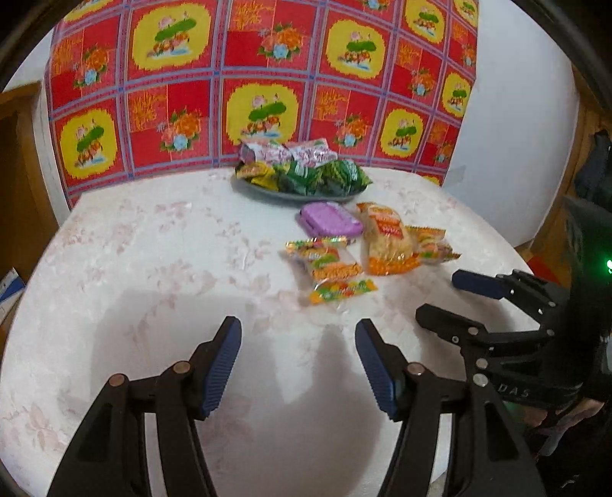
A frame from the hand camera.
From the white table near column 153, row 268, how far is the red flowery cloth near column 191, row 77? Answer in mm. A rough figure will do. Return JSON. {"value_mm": 278}
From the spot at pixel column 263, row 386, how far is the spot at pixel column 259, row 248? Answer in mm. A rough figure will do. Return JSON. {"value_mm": 114}
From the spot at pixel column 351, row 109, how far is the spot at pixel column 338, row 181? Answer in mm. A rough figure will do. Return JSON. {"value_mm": 208}
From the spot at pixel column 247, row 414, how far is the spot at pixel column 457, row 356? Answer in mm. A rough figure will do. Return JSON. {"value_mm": 143}
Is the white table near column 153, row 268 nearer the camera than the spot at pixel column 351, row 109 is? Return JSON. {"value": true}
